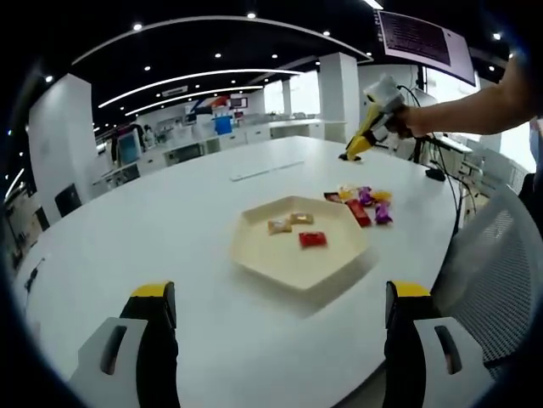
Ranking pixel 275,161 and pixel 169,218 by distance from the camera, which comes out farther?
pixel 275,161
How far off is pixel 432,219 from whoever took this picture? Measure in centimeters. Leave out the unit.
29.5
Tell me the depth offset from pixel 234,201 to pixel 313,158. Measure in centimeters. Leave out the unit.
29.7
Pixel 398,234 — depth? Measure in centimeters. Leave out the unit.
27.7
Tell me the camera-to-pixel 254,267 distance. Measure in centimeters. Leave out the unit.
22.1
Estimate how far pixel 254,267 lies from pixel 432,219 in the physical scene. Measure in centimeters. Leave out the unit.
38.9
